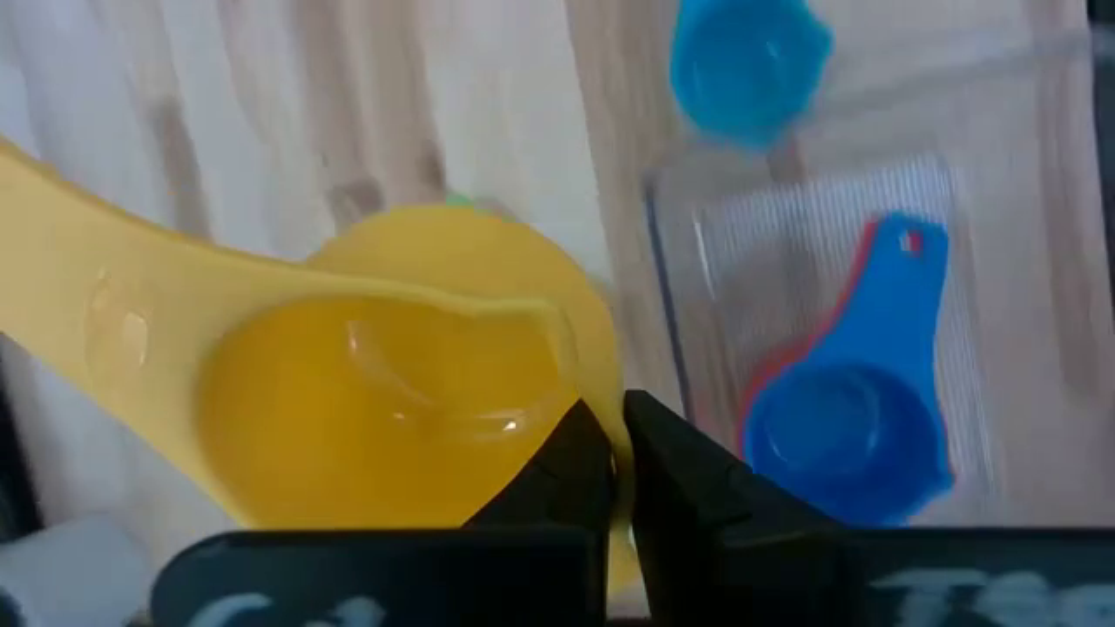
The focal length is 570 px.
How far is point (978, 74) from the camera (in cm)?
26.6
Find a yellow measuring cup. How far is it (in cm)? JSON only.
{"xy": [345, 394], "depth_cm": 12.7}
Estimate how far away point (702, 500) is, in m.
0.064
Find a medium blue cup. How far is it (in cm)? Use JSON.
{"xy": [753, 44], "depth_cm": 27.7}
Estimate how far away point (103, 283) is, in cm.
9.3
